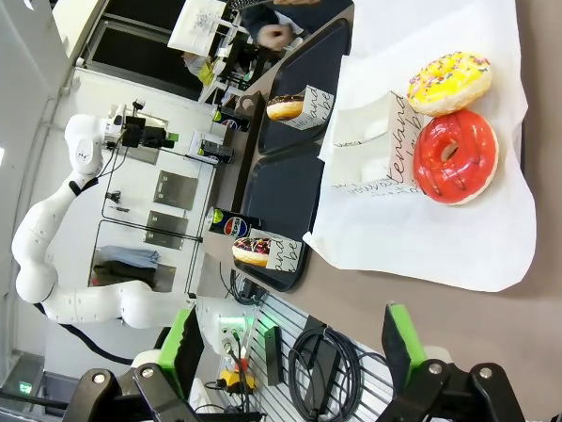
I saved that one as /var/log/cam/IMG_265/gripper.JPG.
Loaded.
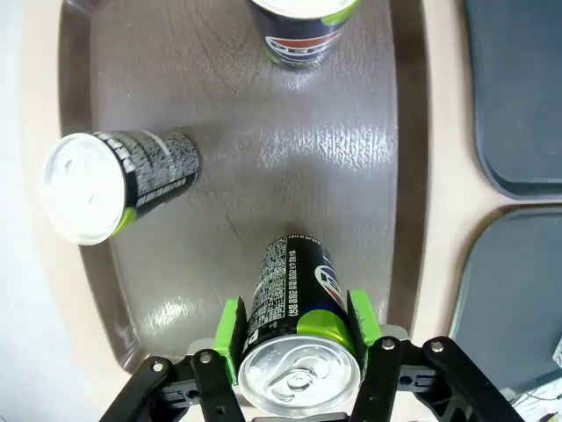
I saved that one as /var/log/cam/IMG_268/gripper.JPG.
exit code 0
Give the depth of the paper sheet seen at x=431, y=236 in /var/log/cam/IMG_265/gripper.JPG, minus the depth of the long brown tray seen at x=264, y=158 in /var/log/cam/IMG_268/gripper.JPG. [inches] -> 3.0 inches
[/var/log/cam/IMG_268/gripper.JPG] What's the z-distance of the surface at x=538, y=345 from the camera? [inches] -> 11.1 inches
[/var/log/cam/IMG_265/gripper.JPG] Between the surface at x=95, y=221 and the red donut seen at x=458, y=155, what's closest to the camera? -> the red donut seen at x=458, y=155
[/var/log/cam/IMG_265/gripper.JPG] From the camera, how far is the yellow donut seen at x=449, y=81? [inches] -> 10.4 inches
